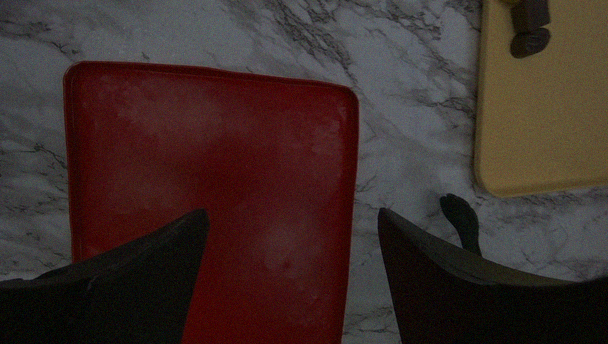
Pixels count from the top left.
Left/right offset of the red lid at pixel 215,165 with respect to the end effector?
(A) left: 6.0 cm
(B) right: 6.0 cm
(A) left: 6.0 cm
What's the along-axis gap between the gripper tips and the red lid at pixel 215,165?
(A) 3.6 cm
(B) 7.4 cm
(B) 7.4 cm
